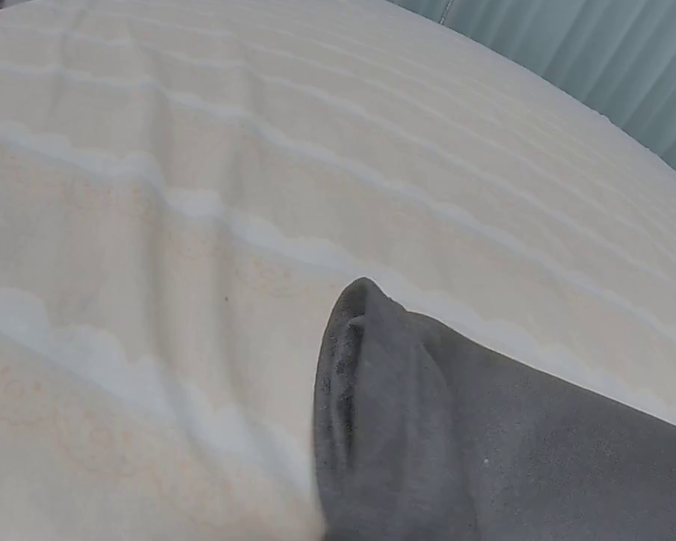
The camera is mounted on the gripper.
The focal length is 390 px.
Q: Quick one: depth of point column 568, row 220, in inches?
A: 10.1 in
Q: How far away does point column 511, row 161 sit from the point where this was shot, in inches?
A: 11.9 in
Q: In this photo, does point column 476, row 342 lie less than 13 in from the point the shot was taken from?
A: yes
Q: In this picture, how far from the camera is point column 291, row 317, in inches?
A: 5.0 in
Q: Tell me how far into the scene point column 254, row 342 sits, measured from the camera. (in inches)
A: 4.5 in
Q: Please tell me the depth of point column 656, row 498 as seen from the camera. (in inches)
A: 4.3 in
